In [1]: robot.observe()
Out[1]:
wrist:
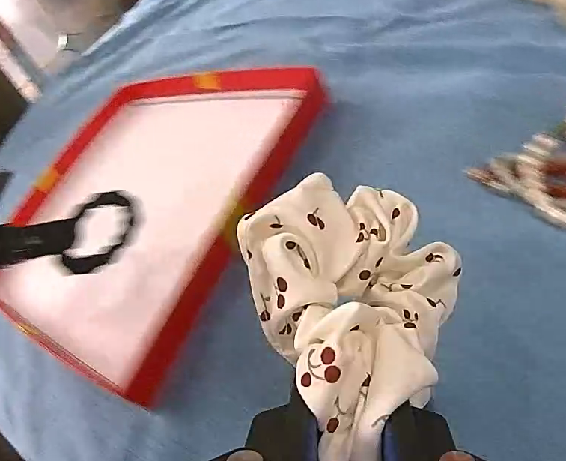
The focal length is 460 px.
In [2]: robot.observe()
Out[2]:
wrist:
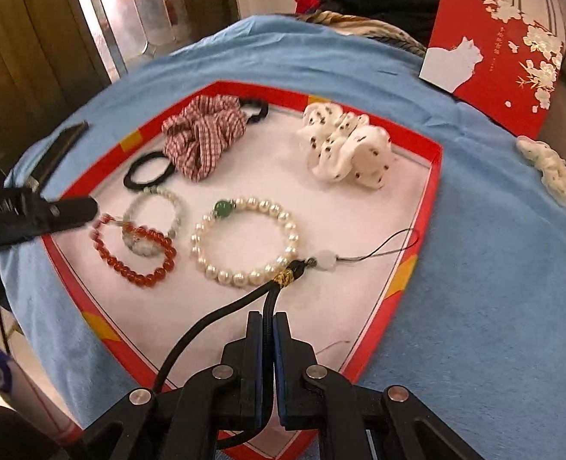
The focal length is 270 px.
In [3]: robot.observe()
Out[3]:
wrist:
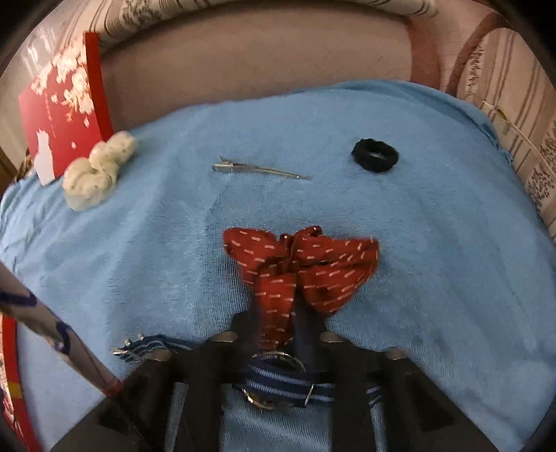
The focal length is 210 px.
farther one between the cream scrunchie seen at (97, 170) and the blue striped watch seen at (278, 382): The cream scrunchie
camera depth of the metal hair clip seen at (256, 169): 179 millimetres
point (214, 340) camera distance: 76 millimetres
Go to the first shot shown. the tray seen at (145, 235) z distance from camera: 327 millimetres
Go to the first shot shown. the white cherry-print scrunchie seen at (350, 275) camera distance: 121 millimetres
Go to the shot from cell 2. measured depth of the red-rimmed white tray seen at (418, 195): 193 millimetres
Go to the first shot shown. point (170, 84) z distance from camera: 433 millimetres
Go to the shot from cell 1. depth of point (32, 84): 951 millimetres
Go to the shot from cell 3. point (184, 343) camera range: 112 millimetres
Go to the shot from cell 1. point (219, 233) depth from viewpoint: 269 millimetres
